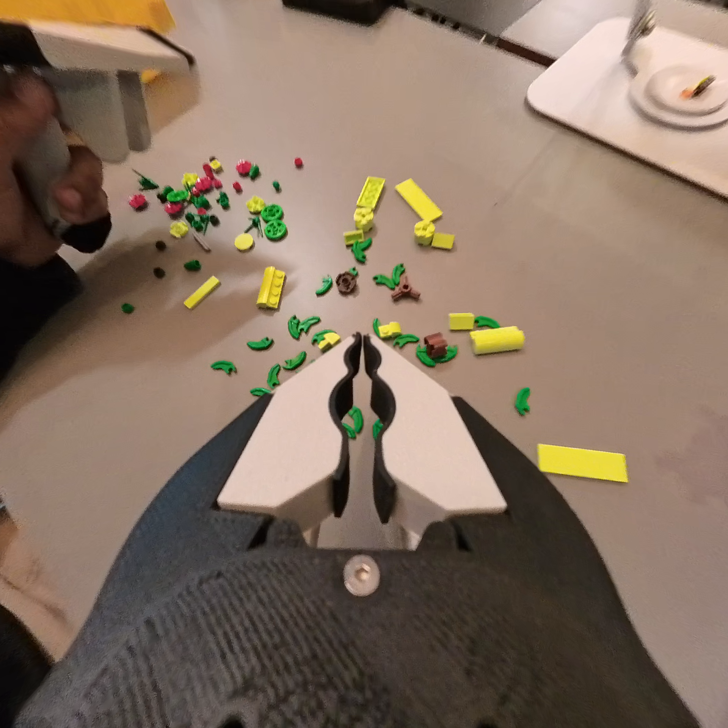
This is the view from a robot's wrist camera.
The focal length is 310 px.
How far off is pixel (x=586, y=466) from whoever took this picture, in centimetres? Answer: 18.2 centimeters.
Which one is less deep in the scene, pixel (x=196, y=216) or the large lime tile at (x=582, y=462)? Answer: That would be the large lime tile at (x=582, y=462).
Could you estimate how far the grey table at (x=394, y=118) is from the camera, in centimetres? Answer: It's about 29.8 centimeters away.
